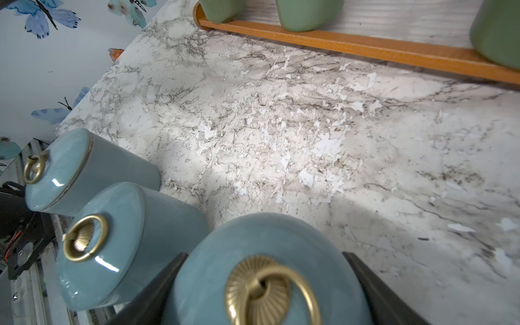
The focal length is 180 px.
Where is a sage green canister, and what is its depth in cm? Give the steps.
Location: (302, 15)
Edges: (278, 15), (336, 15)
Size in the image = 336 - 278 = 58 px
Actual size ≈ 6.6 cm
Distance from the camera = focal length × actual size / size in the image = 180 × 6.6 / 58 = 20.5 cm
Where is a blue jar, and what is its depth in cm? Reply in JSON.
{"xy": [239, 270], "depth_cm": 6.1}
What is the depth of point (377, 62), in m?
0.19
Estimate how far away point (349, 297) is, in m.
0.06
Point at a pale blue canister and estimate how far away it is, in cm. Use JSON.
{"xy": [82, 164], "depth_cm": 16.2}
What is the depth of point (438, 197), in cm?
12.6
